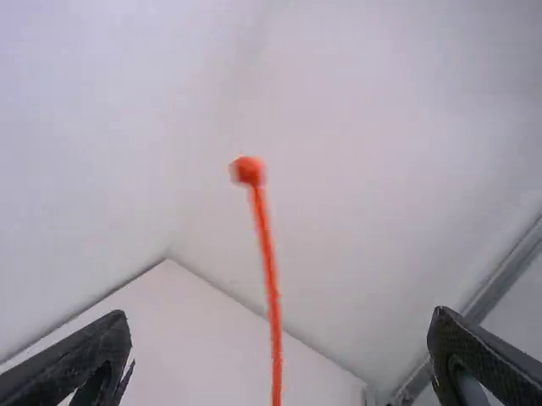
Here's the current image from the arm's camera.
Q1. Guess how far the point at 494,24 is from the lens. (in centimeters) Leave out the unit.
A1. 72.3

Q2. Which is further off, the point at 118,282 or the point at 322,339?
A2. point at 322,339

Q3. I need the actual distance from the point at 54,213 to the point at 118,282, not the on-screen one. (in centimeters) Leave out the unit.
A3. 36.9

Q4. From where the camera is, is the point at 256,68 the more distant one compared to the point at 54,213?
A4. Yes

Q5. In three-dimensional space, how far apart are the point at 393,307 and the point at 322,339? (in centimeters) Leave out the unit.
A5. 22.5

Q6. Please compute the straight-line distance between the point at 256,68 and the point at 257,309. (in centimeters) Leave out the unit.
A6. 67.7

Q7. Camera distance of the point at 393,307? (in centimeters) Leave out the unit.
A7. 88.6

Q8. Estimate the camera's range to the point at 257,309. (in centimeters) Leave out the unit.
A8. 98.4

